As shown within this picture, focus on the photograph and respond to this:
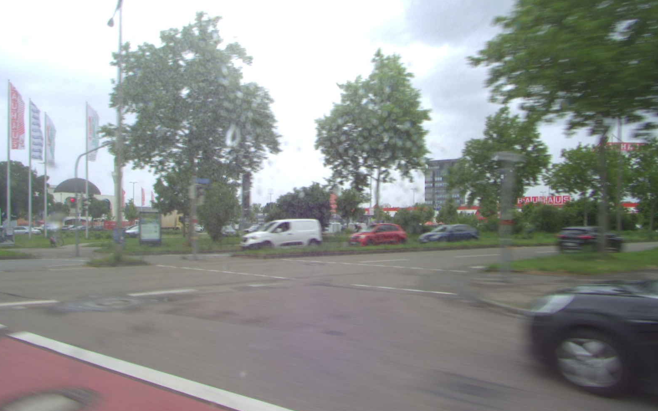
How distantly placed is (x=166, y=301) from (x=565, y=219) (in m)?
62.6

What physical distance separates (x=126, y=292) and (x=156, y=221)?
1836 centimetres

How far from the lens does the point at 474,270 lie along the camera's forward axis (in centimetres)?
1489

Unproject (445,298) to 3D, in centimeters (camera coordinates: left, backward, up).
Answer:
(-258, -922, -200)

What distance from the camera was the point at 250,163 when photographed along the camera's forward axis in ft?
92.4

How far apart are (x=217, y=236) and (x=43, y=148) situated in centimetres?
1712

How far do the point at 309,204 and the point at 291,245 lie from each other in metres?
17.7

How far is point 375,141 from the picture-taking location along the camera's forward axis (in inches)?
1171

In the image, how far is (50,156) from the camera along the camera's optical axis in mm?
38612

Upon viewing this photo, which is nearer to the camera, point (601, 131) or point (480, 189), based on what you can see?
point (601, 131)

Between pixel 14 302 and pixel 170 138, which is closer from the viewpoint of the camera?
pixel 14 302

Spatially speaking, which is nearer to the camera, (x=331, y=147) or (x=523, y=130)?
(x=523, y=130)

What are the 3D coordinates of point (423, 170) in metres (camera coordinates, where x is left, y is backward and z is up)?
(-7.94, -35.47, 2.82)

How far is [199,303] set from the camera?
806cm

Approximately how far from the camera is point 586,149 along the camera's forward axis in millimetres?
48889

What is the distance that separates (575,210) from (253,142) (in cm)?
5302

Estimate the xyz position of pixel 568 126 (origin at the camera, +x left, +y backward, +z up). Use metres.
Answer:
(-11.55, -20.90, 3.68)

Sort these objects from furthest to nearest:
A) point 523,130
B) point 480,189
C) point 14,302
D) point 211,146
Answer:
point 480,189 > point 211,146 > point 523,130 > point 14,302

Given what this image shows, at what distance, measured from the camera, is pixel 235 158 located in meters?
28.4

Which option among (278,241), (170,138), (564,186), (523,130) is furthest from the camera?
(564,186)

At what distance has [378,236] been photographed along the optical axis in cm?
2449

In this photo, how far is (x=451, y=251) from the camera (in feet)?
76.2

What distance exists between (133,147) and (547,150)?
35344mm
